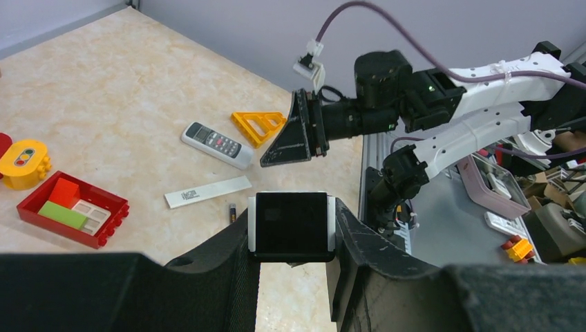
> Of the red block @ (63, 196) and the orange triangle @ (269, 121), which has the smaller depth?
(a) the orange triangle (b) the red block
b
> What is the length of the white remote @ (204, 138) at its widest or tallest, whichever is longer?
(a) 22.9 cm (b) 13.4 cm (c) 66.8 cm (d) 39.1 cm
b
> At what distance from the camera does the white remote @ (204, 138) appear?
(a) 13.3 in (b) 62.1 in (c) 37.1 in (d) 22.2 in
d
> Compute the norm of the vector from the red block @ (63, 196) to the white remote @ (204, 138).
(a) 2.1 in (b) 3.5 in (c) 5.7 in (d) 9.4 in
d
